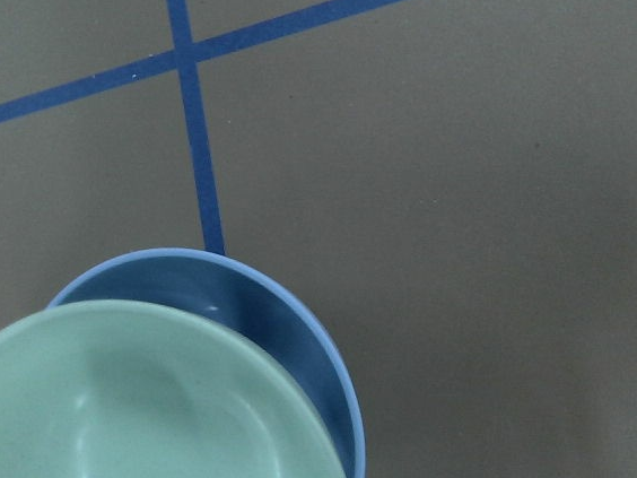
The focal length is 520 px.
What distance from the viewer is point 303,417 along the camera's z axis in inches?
6.73

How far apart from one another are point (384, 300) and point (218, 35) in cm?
14.6

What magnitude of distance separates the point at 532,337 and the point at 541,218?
0.156 ft

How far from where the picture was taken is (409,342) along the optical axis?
0.22 m

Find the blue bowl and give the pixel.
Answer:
(280, 312)

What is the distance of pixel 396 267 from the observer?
0.22 meters

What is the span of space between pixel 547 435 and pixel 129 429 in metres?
0.16

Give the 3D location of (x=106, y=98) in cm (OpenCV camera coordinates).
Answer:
(-10.6, -7.0, 25.9)

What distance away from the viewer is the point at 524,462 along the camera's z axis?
20.8cm

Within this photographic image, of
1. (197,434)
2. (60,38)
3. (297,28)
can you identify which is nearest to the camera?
(197,434)

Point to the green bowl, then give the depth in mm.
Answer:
(133, 425), 187 mm

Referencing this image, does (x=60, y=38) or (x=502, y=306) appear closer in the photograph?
(x=502, y=306)

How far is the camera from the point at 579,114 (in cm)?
21.0

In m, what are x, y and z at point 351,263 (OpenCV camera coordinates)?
(0.014, 0.011, 0.228)

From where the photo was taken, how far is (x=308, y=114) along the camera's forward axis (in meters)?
0.23

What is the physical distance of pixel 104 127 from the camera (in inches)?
10.17

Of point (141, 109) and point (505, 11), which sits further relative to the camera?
point (141, 109)

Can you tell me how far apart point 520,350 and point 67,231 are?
21.9cm

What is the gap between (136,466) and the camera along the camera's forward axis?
18.7 cm
